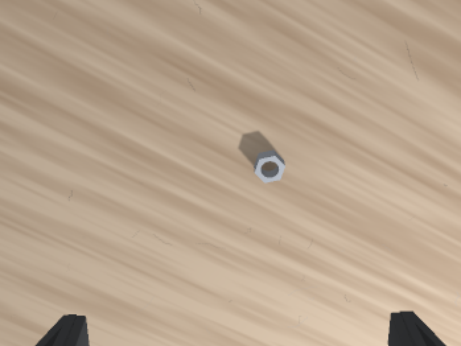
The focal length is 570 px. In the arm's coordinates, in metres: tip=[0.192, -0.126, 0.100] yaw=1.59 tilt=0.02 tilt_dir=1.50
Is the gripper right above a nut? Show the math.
Nut: at (268, 174)
Going straight down, the gripper lands at: (230, 109)
Gap right in the image ≈ 0.017 m
Gap up in the image ≈ -0.032 m
Image right, in the arm's axes = (cos(yaw), sin(yaw)) = (cos(1.59), sin(1.59)) = (-0.019, 1.000)
Image up, in the arm's axes = (-sin(yaw), cos(yaw)) = (-1.000, -0.019)
Move = gap right × image right + gap up × image up = 0.017 × (-0.019, 1.000) + (-0.032) × (-1.000, -0.019) = (0.032, 0.018) m
Goal = tip + move = (0.192, -0.126) + (0.032, 0.018) = (0.224, -0.108) m
Distance to move = √(0.032² + 0.018²) = 0.037 m
Lined up (within 0.02 m)? 0.037 ≥ 0.02, so no
